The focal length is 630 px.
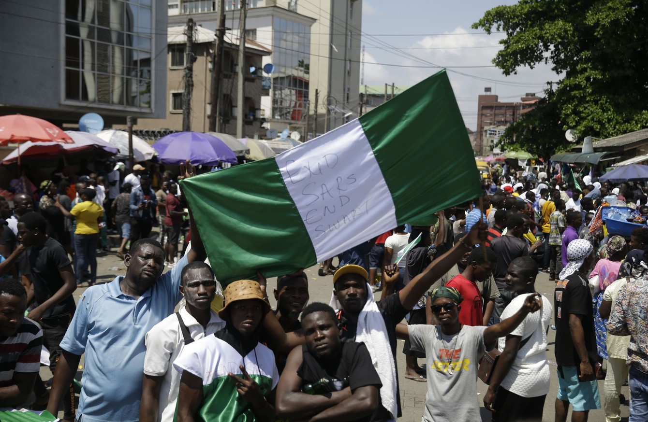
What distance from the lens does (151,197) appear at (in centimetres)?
1584

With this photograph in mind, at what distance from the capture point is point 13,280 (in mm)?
3920

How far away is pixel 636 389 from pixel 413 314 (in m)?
2.69

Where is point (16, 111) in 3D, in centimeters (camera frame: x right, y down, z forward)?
(-1223, -395, 2520)

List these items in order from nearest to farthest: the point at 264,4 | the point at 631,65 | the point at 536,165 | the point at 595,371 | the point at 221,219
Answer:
1. the point at 221,219
2. the point at 595,371
3. the point at 631,65
4. the point at 536,165
5. the point at 264,4

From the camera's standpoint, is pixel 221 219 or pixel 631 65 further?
pixel 631 65

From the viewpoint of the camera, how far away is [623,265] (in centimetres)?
632

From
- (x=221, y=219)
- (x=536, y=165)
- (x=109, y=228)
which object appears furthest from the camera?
(x=536, y=165)

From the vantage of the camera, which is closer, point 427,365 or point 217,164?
point 427,365

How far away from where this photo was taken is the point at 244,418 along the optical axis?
315 cm

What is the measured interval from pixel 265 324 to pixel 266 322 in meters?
0.01

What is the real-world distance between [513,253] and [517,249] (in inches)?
2.5

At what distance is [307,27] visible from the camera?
63.1m

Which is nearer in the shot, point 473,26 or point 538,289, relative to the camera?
point 538,289

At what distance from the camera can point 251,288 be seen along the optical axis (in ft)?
11.2

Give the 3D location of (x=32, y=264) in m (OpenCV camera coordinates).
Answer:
(-2.73, 0.50, 5.93)

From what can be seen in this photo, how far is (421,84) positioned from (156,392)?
252 cm

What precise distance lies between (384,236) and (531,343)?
20.7ft

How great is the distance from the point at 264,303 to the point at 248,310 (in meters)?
0.11

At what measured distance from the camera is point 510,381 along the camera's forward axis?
4609 millimetres

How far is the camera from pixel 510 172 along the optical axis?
40.4m

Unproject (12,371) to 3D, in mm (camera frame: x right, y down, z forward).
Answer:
(-1847, 954, 3760)

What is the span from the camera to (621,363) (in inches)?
227
